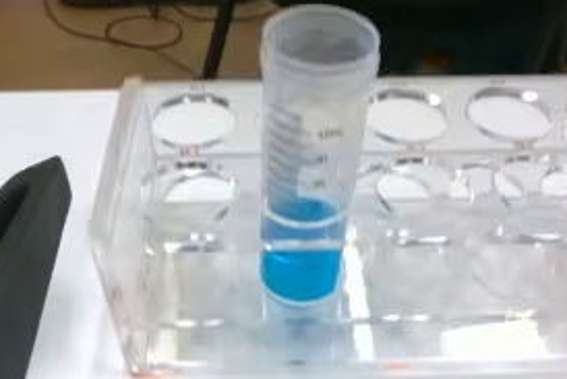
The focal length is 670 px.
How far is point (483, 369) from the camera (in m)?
0.232
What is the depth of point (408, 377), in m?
0.235
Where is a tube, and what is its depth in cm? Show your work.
Pixel: (311, 168)
Edges: (261, 162), (359, 162)
Apparent span = 359 - 261 = 98 px
Actual span ≈ 2.7 cm
Distance = focal length * actual span / apparent span = 670 * 2.7 / 98 = 18.5 cm
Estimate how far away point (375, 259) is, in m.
0.227
